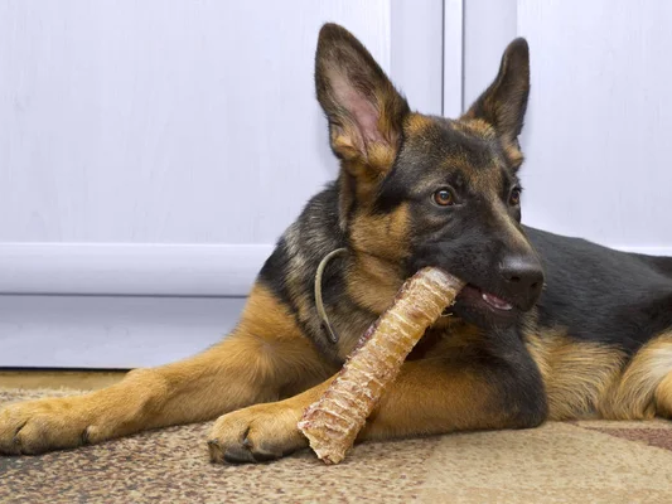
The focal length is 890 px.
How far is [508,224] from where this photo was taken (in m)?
2.20

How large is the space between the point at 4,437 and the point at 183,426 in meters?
0.50

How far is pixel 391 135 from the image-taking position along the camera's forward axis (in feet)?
8.02

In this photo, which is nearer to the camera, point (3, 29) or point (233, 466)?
point (233, 466)

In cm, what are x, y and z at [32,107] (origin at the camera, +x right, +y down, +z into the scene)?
(-117, -56, 341)

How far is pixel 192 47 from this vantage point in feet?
11.1

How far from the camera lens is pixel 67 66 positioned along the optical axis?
11.1ft

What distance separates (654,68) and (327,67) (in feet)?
5.26

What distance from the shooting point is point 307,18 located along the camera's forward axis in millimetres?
3380

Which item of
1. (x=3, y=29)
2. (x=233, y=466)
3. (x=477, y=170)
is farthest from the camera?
(x=3, y=29)

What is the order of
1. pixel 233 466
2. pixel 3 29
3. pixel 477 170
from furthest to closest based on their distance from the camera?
pixel 3 29, pixel 477 170, pixel 233 466

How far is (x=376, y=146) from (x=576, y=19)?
1375 millimetres

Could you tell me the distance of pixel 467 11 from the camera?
3400 mm

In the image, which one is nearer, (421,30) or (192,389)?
(192,389)

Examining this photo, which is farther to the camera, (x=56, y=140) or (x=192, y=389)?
(x=56, y=140)

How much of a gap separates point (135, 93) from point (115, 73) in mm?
107

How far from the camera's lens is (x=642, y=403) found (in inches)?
108

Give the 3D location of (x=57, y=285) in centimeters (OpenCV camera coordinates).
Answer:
(-107, 13, 342)

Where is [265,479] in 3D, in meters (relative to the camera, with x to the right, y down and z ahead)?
(-0.14, 0.47, 1.82)

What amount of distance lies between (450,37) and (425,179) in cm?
128

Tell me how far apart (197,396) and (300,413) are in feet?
1.60

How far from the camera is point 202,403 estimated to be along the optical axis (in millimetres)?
2420

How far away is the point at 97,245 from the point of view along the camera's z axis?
3.43 metres
